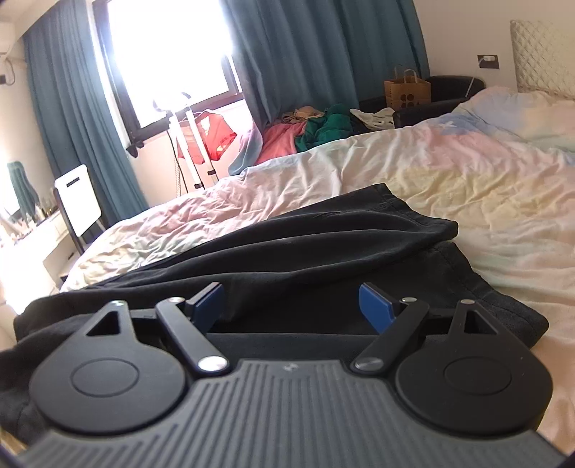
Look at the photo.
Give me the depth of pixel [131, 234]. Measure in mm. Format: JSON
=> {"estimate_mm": 689}
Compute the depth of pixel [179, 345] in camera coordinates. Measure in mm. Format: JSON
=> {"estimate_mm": 65}
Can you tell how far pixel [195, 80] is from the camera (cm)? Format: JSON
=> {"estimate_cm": 171.9}
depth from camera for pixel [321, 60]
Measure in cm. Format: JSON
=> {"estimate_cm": 155.3}
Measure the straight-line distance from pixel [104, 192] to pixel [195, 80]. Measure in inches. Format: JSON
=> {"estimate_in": 43.8}
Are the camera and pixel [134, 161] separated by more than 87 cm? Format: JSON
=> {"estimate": true}
